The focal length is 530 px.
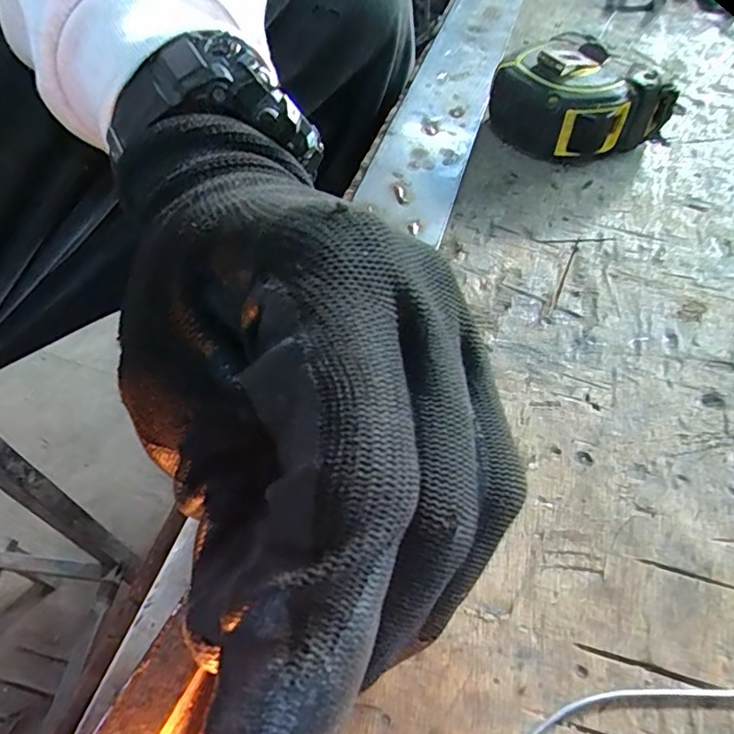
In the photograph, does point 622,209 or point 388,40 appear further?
point 388,40

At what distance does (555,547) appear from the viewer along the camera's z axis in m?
0.154

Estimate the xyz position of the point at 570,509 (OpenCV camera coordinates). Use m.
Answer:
(0.062, 0.043, 0.161)

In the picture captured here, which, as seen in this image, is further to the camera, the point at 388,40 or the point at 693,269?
the point at 388,40

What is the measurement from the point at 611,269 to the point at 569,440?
0.089 metres

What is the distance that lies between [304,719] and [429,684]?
0.244ft

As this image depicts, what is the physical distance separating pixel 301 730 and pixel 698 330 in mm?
199

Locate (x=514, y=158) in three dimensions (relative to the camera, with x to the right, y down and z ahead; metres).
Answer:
(0.075, -0.107, 0.270)

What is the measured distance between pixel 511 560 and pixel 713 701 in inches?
2.21

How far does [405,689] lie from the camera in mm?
133

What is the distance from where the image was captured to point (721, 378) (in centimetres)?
18.9

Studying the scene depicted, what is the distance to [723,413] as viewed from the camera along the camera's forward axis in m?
0.181

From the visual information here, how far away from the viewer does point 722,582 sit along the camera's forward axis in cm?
14.8

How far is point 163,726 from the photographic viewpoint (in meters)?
0.111

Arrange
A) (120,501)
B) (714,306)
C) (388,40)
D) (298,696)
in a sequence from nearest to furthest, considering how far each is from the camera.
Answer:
(298,696) → (714,306) → (388,40) → (120,501)

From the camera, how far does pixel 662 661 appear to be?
0.449 feet

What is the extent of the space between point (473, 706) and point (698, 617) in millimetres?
66

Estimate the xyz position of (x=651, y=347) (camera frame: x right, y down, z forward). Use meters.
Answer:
(0.106, -0.007, 0.198)

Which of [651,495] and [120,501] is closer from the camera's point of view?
[651,495]

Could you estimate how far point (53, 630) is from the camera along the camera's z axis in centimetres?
82.4

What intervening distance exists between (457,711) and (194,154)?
0.158 m

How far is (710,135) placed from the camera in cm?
28.9

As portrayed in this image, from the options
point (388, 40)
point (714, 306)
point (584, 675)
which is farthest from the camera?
point (388, 40)
